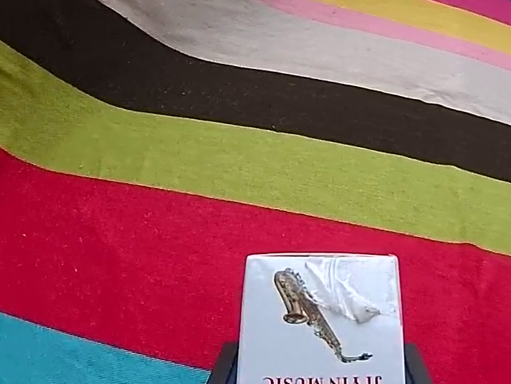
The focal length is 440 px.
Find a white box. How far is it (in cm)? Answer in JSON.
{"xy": [322, 335], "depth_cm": 10.1}
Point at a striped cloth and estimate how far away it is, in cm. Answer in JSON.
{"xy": [175, 30], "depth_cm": 20.9}
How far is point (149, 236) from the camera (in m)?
0.158
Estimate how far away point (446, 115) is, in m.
0.215
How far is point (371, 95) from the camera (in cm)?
21.5
